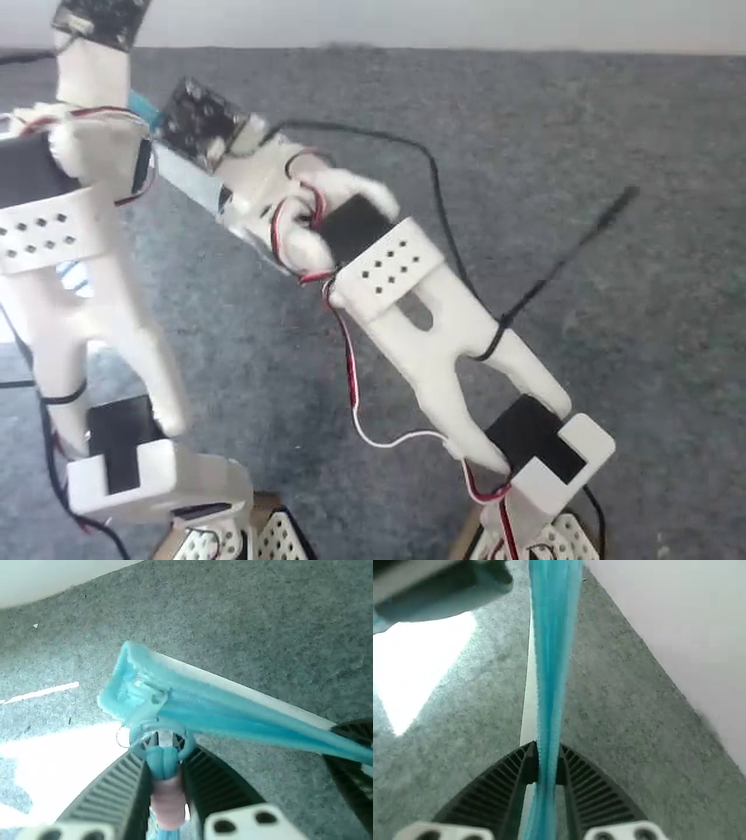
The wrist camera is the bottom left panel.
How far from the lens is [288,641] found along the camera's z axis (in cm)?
30.4

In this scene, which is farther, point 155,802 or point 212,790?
point 155,802

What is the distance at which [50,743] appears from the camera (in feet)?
1.219

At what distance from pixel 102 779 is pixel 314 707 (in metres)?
0.259

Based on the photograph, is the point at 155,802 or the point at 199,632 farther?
the point at 199,632

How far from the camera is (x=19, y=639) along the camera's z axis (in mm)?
411

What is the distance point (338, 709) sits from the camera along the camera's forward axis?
283mm

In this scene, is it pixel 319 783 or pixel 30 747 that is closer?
pixel 319 783

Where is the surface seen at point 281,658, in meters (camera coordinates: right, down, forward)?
(0.109, -0.050, 0.304)

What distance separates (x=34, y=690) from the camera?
1.280ft

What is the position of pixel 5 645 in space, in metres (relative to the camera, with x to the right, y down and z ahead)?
(-0.287, -0.091, 0.417)

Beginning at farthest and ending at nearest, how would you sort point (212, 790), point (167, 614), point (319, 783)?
point (167, 614)
point (319, 783)
point (212, 790)

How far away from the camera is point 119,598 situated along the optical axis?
0.373 m

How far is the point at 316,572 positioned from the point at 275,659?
11.1cm

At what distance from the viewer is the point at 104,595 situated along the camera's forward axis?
381 mm

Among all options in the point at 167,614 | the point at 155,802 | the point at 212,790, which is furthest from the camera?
the point at 167,614

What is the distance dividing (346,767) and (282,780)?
0.510 feet

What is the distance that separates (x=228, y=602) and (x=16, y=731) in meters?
0.351

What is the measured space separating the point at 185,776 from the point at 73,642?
0.345 meters

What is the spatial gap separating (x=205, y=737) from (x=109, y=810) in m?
0.239

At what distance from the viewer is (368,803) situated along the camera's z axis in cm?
12.9

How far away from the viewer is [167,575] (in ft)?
1.170

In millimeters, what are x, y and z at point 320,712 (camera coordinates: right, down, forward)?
(145, 11, 287)
